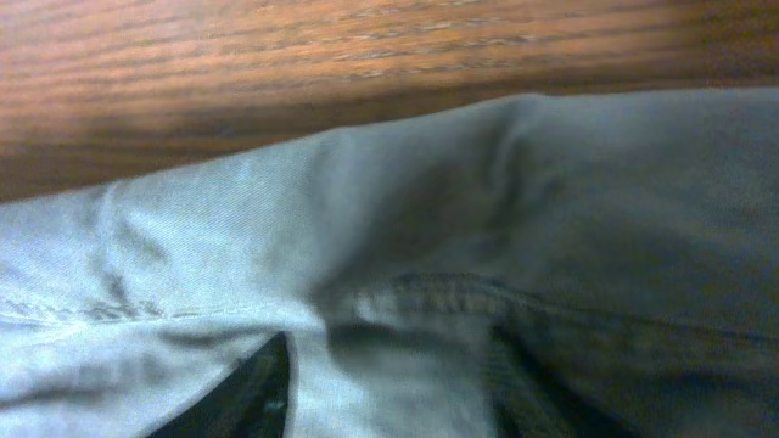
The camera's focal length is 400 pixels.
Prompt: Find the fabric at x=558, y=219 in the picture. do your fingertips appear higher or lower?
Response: lower

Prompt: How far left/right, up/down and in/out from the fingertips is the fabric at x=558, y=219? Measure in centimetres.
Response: 3.8 cm right, 3.4 cm up, 0.8 cm forward

